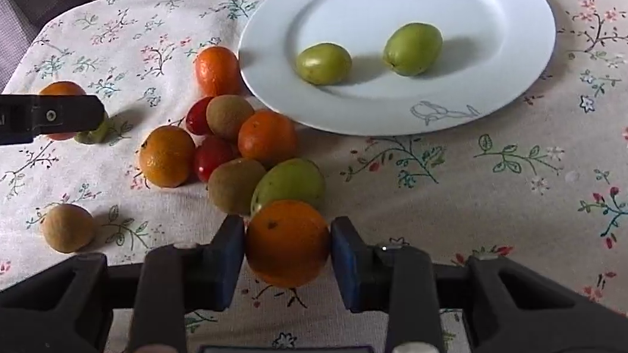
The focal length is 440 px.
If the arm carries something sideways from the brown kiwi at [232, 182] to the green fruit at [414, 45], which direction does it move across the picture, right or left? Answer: right
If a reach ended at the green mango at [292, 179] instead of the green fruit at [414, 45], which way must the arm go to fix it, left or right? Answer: right
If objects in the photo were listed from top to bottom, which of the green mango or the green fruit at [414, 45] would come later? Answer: the green mango
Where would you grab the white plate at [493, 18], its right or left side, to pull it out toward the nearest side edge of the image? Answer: right
